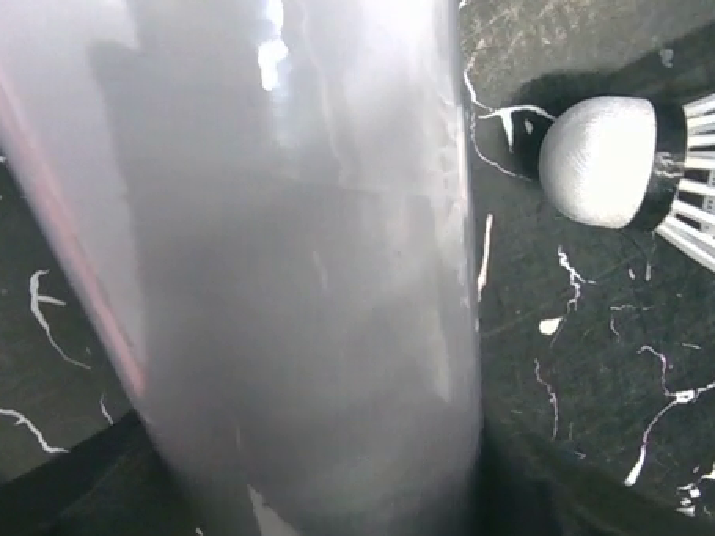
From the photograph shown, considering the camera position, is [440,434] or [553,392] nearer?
[440,434]

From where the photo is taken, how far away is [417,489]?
9.5 cm

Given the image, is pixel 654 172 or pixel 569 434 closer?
pixel 654 172

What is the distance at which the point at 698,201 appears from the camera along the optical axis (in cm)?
13.3

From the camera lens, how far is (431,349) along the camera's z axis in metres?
0.086

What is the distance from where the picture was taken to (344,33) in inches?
2.52

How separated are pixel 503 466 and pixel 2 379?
0.121 m

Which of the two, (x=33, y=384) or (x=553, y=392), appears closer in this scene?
(x=33, y=384)

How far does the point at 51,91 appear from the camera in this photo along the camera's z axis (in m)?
0.064

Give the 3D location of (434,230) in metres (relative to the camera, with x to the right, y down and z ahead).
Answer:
(0.009, -0.004, 0.080)

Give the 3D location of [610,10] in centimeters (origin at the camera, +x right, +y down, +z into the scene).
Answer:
(5.1, -5.2, 14.3)

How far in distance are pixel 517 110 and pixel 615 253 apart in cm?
4.9

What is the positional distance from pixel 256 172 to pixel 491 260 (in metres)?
0.109

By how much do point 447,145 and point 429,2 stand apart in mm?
15

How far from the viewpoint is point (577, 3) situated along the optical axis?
0.462 feet

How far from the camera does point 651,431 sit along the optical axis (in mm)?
208

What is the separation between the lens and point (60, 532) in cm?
6.7

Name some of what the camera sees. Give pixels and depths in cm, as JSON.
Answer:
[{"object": "tube", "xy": [291, 214], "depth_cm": 7.0}]
